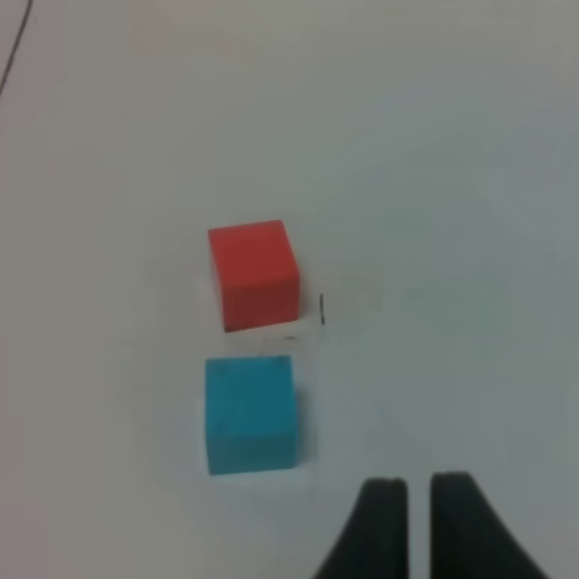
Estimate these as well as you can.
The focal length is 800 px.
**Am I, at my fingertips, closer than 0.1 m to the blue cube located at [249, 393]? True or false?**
False

